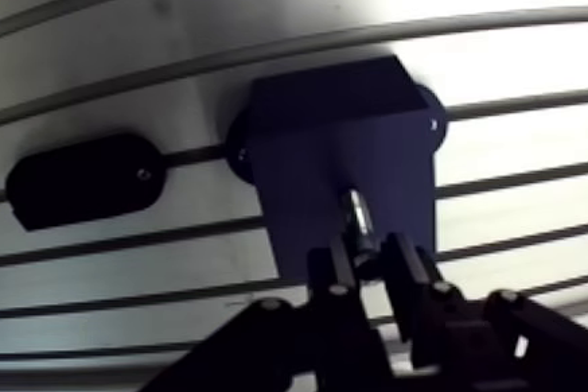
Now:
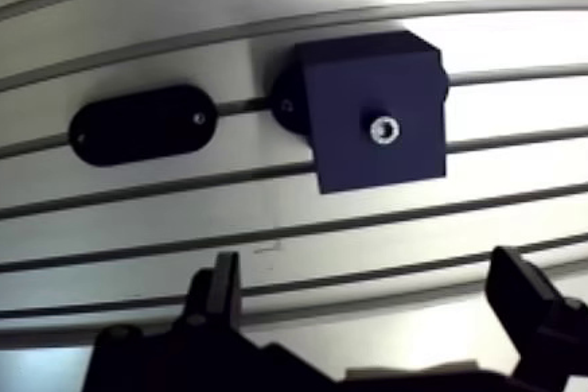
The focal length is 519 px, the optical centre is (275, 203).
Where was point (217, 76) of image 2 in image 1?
[163, 121]
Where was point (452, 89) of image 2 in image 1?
[453, 125]
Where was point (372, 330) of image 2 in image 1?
hidden
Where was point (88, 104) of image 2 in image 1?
[23, 158]
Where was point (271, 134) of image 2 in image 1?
[230, 185]
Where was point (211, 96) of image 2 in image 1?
[158, 145]
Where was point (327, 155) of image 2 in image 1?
[285, 237]
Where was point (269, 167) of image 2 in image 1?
[235, 218]
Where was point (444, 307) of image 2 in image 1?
hidden
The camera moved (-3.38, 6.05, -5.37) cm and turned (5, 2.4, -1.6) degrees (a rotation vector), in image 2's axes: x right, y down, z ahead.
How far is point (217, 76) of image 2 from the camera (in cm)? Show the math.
Match in image 1: (163, 121)
Lens distortion: small
Corrected for the turn = (163, 121) rotated by (-5, -2.4, 1.6) degrees = (143, 163)
Disparity in y = 163 - 76 = 87 px
Pixels from centre = 163 - 203 = -40 px
Depth = (focal length × move down - pixels from centre × move ahead) / disparity = (519 × 6.05 - (-40) × (-5.37)) / 87 = (3139.95 - 214.8) / 87 = 2925.15 / 87 = 33.6 cm
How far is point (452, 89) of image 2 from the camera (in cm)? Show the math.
Match in image 1: (453, 125)
Lens distortion: too large to triangulate
Depth by eye ≈ 33.3 cm
